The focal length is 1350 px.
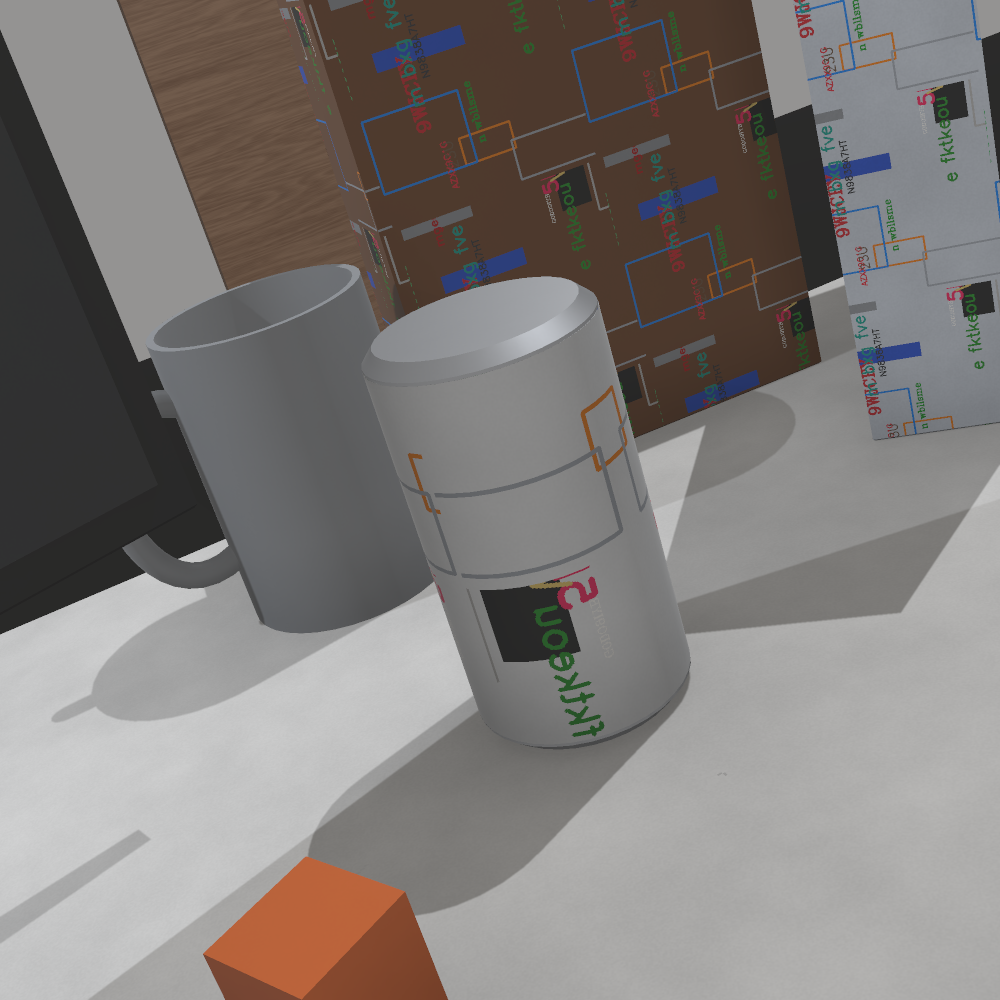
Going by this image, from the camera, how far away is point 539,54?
507mm

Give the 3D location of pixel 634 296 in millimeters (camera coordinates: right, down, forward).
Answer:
(55, -83, 550)

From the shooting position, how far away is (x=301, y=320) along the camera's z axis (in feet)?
1.475

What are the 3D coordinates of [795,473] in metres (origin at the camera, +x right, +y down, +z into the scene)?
(0.110, -0.010, 0.500)

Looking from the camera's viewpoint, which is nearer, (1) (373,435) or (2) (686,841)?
(2) (686,841)

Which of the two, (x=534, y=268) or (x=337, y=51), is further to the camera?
(x=534, y=268)

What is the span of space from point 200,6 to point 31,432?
6.498 ft

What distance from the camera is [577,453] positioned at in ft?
1.139

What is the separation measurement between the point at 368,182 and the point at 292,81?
1851 millimetres

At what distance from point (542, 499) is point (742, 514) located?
156mm

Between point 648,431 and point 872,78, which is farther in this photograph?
point 648,431

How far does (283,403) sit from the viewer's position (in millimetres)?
456

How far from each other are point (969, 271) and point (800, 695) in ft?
0.590

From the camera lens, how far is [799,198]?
429.6 cm

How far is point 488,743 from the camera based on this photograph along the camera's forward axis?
0.398 metres

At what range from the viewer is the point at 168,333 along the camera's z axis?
0.496m

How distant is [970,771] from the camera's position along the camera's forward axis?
0.330m

